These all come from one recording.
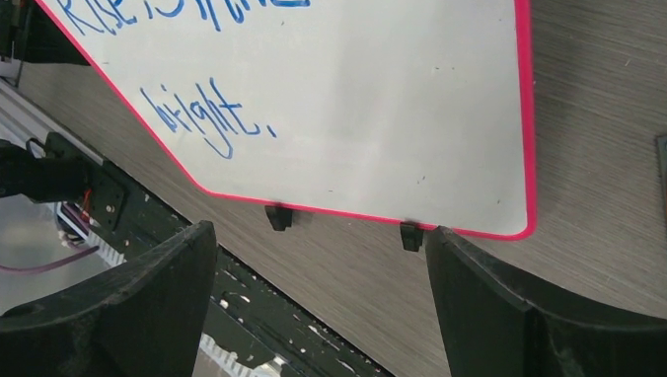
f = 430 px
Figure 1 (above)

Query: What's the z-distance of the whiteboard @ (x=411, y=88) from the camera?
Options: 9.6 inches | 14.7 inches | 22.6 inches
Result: 9.6 inches
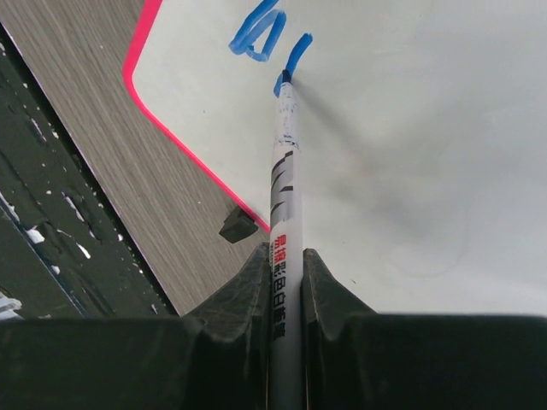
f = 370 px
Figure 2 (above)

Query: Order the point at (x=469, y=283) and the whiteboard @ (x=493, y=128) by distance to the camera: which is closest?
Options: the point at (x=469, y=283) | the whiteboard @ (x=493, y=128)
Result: the whiteboard @ (x=493, y=128)
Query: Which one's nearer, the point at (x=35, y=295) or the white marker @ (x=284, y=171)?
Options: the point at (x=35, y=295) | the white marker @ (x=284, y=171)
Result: the white marker @ (x=284, y=171)
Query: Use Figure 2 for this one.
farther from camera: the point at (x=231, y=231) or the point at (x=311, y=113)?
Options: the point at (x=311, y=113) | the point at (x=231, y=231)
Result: the point at (x=231, y=231)
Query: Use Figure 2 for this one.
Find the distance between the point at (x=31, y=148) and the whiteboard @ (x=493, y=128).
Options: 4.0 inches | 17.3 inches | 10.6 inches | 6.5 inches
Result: 10.6 inches
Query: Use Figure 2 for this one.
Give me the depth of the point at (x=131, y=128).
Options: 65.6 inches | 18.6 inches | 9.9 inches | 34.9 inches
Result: 9.9 inches
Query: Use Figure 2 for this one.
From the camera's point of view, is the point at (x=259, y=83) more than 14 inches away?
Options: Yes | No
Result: No
